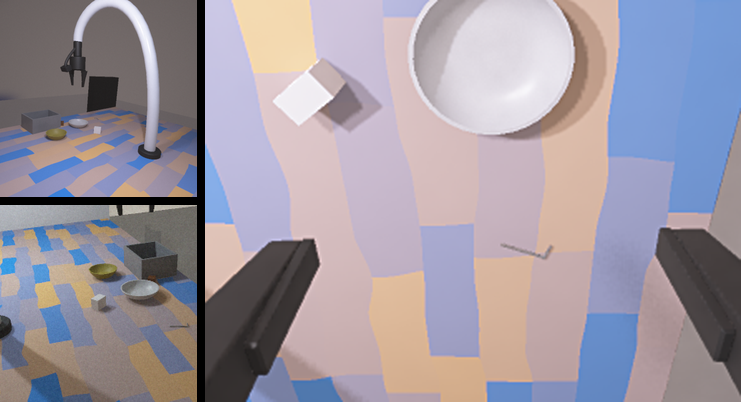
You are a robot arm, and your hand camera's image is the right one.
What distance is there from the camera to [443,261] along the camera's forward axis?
16.09 inches

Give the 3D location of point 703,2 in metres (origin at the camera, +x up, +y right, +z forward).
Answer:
(0.130, 0.152, 0.268)

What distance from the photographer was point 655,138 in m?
0.328

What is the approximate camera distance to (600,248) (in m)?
0.394

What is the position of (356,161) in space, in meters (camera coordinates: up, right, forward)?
(0.032, -0.091, 0.349)

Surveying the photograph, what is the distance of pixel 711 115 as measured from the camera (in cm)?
31.5

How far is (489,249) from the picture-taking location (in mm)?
399

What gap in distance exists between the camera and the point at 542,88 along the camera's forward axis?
293mm

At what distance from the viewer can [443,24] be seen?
274 millimetres

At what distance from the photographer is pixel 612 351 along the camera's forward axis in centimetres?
47.5

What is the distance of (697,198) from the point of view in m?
0.360
